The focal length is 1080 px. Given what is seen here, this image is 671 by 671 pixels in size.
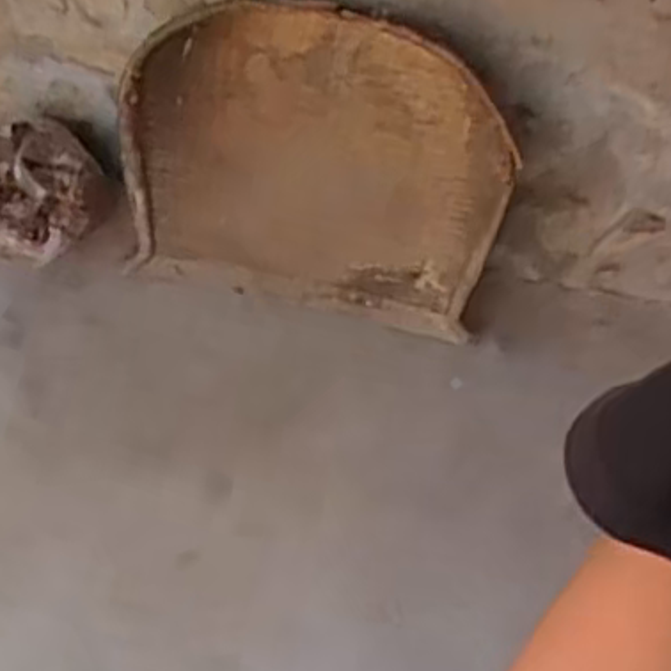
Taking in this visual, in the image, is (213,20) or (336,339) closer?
(213,20)

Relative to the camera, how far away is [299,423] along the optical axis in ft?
5.50

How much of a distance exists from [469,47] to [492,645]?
868 mm

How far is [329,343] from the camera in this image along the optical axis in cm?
173.3

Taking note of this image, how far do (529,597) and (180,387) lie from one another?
0.61 m

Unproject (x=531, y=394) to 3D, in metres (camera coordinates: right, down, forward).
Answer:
(0.302, 0.091, 1.683)

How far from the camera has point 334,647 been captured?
1421 millimetres

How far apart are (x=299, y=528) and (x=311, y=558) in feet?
0.16

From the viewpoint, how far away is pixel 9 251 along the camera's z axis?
173.0 cm

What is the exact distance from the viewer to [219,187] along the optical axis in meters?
1.72

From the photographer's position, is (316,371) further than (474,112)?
Yes

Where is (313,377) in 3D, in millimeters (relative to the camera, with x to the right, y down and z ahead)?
(-35, 65, 1711)

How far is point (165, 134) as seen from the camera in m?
1.63

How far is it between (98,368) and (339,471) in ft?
1.34

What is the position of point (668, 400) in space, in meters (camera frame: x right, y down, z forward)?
(0.115, 0.022, 0.380)

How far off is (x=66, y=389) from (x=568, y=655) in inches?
51.86

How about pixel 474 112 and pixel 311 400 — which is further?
pixel 311 400

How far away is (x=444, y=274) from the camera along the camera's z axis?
1734 millimetres

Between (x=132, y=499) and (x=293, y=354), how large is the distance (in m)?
0.35

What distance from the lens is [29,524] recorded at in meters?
1.49

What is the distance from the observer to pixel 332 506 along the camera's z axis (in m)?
1.63
